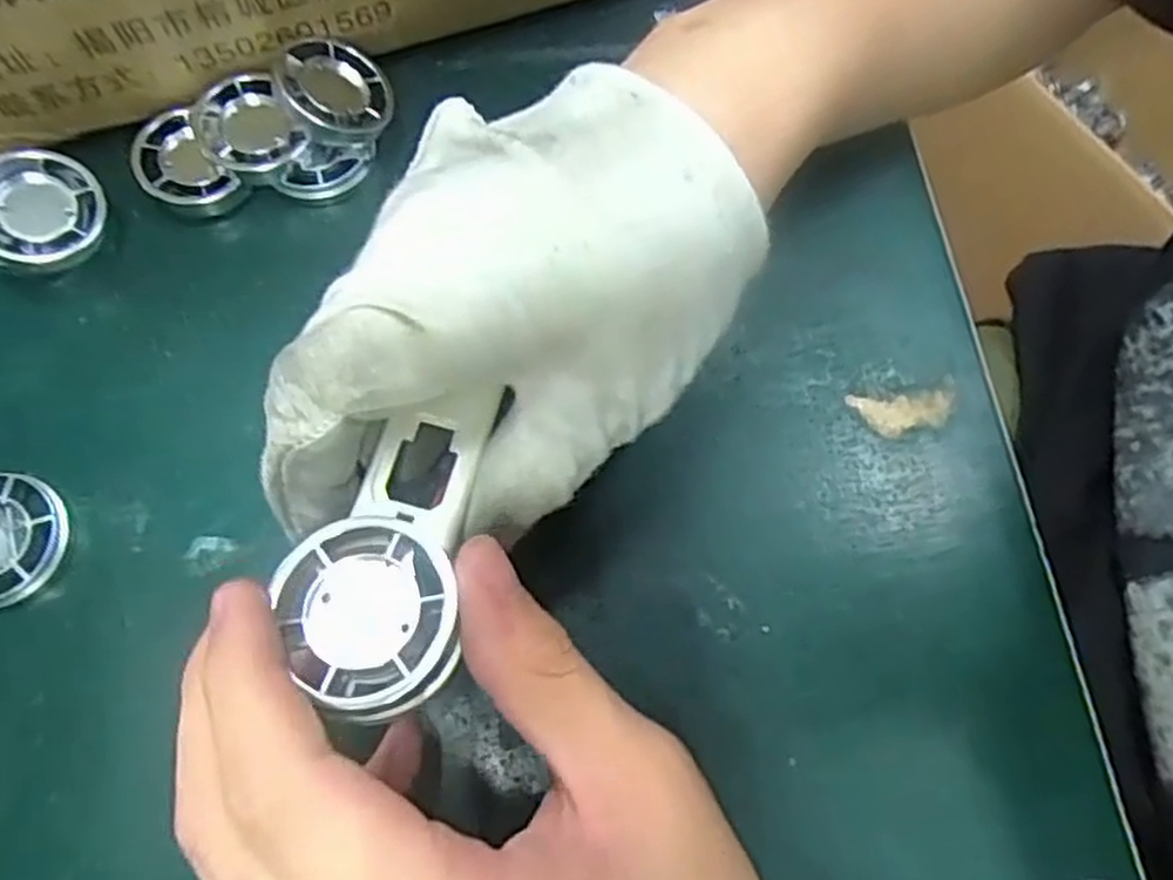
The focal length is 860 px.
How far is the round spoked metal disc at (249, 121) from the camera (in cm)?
28.5
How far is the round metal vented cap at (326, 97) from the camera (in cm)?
28.7
